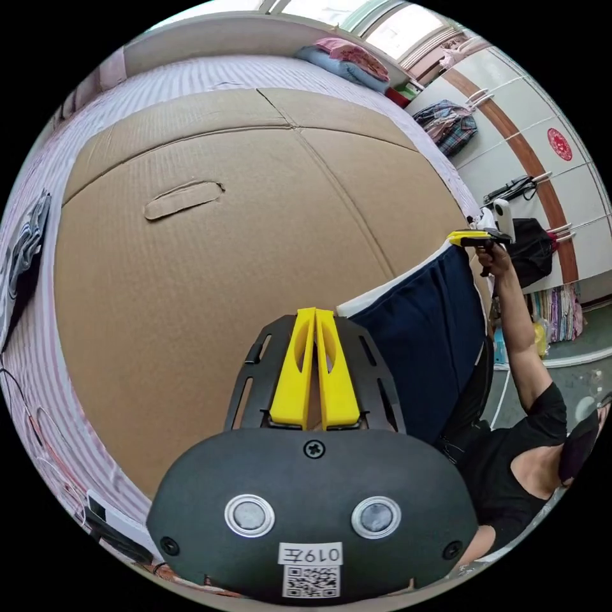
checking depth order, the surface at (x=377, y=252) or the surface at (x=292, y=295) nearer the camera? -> the surface at (x=292, y=295)
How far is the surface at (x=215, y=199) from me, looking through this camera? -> approximately 28.3 centimeters
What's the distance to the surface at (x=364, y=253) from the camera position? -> approximately 39.6 centimeters
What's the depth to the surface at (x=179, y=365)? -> approximately 22.5 centimeters
